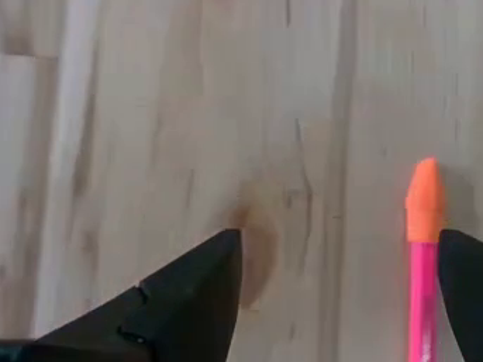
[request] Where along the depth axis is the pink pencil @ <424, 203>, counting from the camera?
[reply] 13.6 centimetres
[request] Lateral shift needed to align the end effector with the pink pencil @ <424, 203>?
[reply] right: 2.5 centimetres
